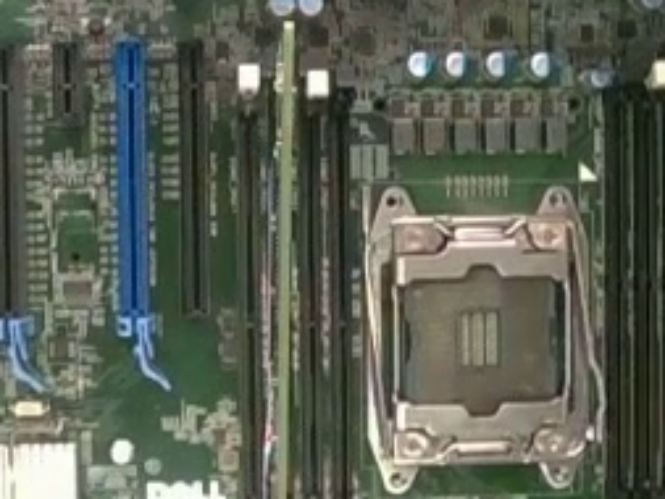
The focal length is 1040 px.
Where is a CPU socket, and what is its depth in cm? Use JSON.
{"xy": [484, 376], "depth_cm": 35.0}
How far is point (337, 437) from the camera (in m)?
0.349
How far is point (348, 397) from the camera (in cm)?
35.0
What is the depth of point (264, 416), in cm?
34.9
